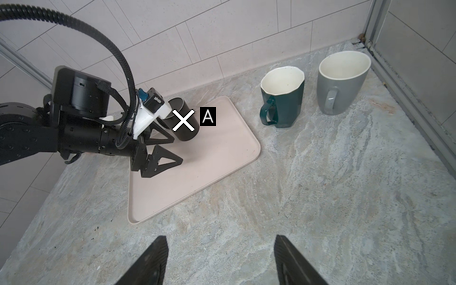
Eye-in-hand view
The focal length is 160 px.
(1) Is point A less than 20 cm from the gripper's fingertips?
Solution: Nope
